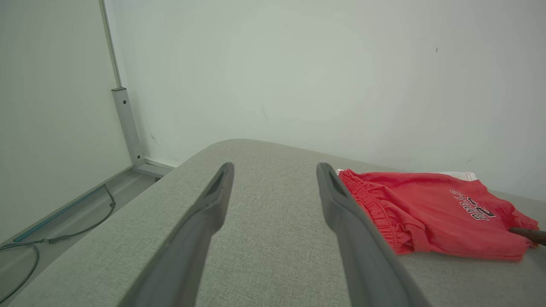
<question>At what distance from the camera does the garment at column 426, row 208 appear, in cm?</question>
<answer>Somewhere near 24.7cm.</answer>
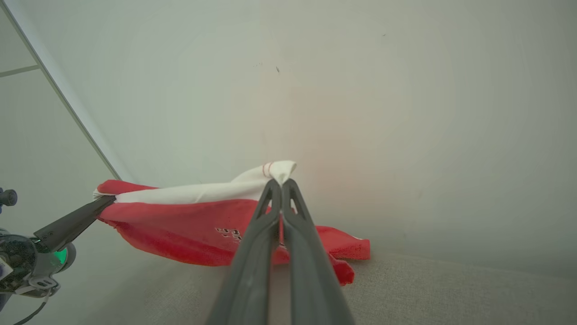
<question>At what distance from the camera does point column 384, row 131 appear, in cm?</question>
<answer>Somewhere near 30.3cm.</answer>
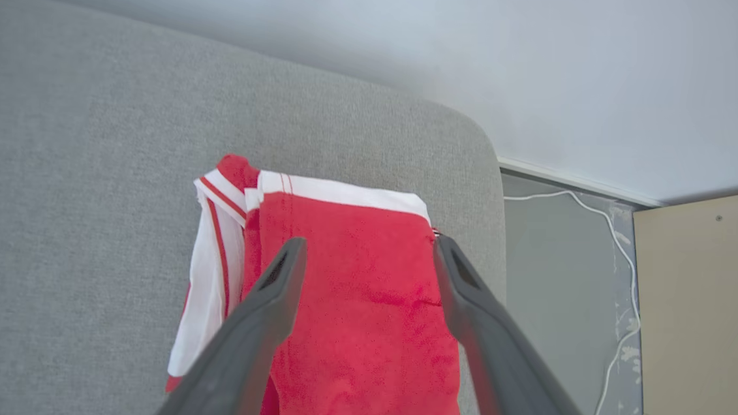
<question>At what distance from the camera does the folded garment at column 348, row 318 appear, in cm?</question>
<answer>Somewhere near 21.2cm.</answer>
